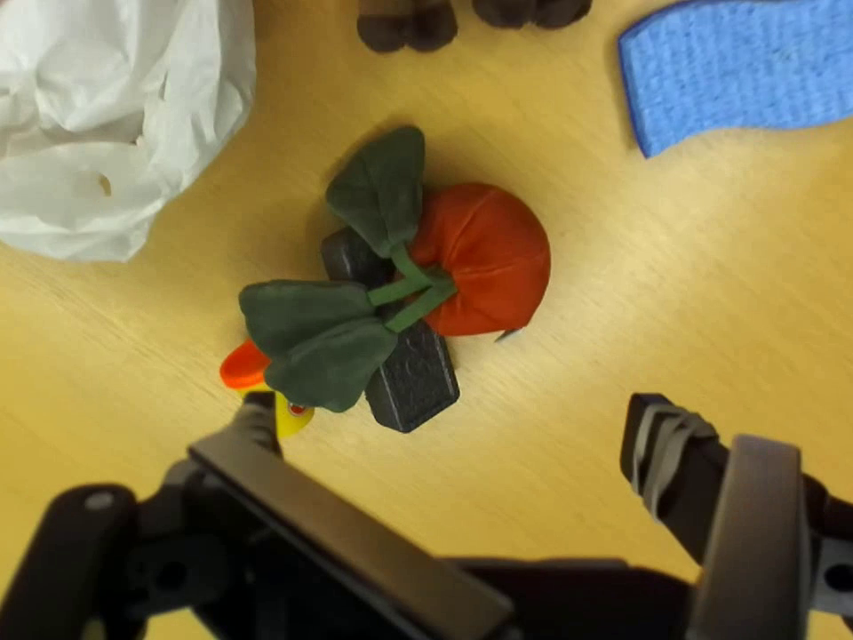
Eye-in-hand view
10 centimetres wide hole, the red plush vegetable near (482, 236) pass or not
a: No
b: Yes
b
Which is farther out, the red plush vegetable near (482, 236) or the dark block near (411, 389)?
a: the red plush vegetable
b: the dark block
b
